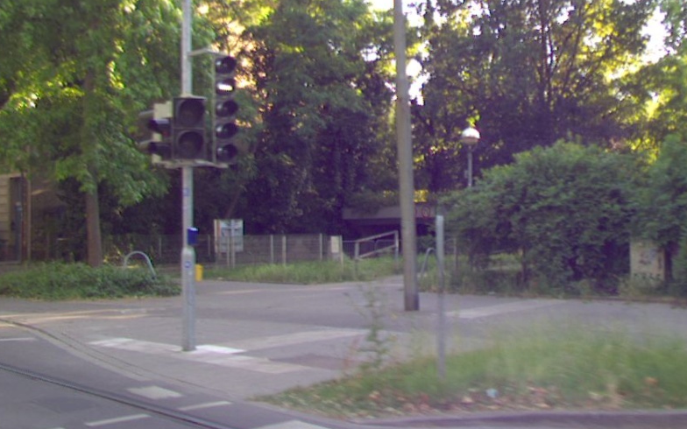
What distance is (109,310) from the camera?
16.7 meters

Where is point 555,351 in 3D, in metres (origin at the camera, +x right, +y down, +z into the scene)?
(1.96, 1.22, 7.86)

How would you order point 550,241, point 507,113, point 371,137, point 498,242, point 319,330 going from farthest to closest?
point 371,137
point 507,113
point 498,242
point 550,241
point 319,330

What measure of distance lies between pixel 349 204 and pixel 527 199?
2407 centimetres

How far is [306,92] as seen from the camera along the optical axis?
109 feet

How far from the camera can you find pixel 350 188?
138 feet

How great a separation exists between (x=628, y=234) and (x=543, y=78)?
71.7 ft

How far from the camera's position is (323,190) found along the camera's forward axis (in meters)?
42.0

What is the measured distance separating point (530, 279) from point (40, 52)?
13130 millimetres

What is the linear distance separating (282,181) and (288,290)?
682 inches

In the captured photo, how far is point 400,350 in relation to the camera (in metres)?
9.28

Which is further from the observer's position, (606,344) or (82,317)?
(82,317)

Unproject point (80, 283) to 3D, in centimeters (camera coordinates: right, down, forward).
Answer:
(-599, 153, 2081)

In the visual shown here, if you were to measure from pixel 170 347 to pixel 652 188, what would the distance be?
9.57m

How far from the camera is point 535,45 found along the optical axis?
116 ft

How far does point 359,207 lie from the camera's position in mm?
41012

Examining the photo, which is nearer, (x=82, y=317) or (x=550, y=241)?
(x=82, y=317)

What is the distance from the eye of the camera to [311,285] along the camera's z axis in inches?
872

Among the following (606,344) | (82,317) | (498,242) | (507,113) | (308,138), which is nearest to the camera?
(606,344)

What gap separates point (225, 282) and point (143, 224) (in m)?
13.4

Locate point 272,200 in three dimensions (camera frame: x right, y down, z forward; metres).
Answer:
(-2.98, -0.59, 38.67)

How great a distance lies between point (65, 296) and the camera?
19.8 m
